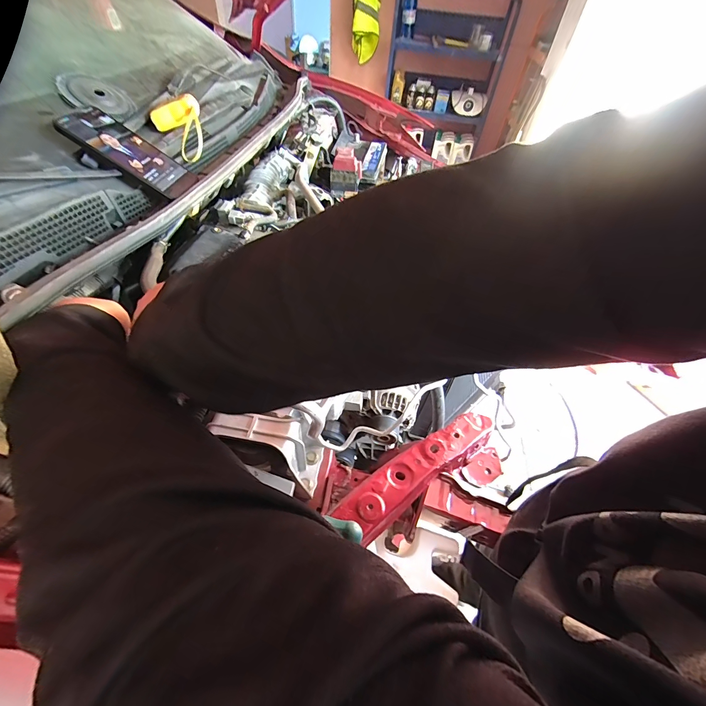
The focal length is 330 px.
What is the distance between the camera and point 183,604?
106 millimetres

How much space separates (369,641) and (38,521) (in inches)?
5.16

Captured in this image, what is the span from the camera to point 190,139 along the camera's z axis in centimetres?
54.6

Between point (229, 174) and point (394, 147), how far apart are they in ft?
2.672

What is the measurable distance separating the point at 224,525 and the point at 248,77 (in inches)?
41.41

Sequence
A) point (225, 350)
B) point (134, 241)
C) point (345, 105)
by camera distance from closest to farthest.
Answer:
point (225, 350) < point (134, 241) < point (345, 105)

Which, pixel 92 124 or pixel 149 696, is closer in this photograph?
pixel 149 696

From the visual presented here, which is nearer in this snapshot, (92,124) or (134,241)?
(134,241)

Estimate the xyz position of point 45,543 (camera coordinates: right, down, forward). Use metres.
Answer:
(-0.113, 0.070, 0.120)

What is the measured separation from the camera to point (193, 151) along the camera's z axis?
53.7cm

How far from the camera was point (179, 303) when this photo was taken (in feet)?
0.688

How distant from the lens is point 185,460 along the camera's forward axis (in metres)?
0.157

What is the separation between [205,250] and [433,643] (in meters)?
0.529

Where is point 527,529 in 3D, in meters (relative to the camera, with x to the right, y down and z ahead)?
(0.185, 0.188, 0.348)

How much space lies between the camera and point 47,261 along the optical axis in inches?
15.08

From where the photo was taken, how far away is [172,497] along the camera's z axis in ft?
0.462

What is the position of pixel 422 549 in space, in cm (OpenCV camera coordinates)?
(12.4, 35.1, 58.3)

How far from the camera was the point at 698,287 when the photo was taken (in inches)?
6.72

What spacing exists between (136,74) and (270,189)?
11.28 inches

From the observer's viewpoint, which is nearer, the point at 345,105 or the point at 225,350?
the point at 225,350

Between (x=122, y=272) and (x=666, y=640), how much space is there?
612 millimetres

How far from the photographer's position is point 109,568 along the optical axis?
11.3cm

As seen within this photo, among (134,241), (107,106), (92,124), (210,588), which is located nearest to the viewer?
(210,588)
